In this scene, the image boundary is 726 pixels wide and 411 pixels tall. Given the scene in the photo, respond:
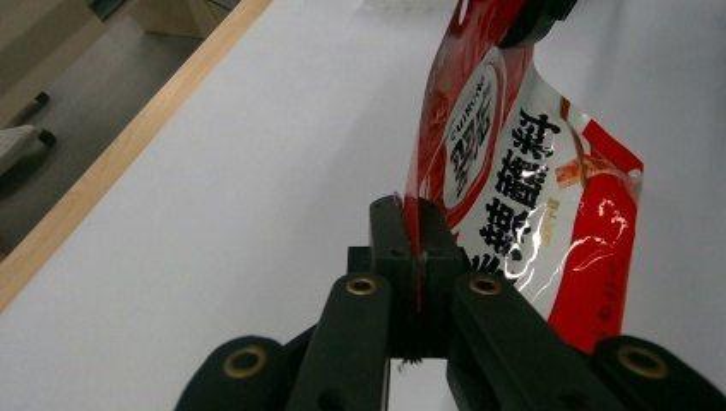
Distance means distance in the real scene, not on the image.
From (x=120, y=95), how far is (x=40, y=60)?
1.615 feet

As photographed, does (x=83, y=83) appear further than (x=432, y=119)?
Yes

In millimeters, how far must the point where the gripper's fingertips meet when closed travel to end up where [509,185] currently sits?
99

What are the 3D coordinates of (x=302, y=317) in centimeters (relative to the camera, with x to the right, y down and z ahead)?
(-4.2, 7.6, 25.2)

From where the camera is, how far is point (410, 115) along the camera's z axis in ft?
1.051

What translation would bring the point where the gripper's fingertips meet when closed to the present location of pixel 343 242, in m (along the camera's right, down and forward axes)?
(-0.024, 0.020, 0.160)

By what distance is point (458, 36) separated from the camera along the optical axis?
0.347 feet

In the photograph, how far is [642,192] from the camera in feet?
0.775

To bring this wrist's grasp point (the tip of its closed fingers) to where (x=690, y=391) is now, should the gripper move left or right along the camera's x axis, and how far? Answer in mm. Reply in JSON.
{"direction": "right", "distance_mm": 36}

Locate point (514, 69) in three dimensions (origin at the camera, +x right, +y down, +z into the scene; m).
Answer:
(0.069, -0.062, 0.169)

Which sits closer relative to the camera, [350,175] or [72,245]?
[350,175]

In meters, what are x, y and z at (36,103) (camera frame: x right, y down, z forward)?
(-1.480, -0.462, 1.670)

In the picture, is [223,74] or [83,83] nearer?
[223,74]

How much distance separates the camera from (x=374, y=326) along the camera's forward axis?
63mm

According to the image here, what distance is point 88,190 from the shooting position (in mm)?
406

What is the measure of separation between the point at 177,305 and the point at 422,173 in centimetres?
24.4

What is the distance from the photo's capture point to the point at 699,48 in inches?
11.09

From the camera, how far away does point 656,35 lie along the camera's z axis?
298 mm

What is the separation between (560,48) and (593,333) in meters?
0.246

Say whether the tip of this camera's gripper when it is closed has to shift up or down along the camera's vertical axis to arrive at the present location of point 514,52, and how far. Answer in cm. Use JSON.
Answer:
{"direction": "up", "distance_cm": 7.4}

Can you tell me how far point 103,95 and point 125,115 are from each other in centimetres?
24.6

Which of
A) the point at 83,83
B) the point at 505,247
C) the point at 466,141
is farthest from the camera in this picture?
the point at 83,83

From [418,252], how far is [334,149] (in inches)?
9.67

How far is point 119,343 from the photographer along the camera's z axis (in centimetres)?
27.7

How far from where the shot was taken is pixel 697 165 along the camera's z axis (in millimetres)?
238

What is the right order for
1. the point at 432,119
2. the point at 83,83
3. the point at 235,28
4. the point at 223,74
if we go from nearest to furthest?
the point at 432,119 → the point at 223,74 → the point at 235,28 → the point at 83,83

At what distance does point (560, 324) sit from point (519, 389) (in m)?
0.154
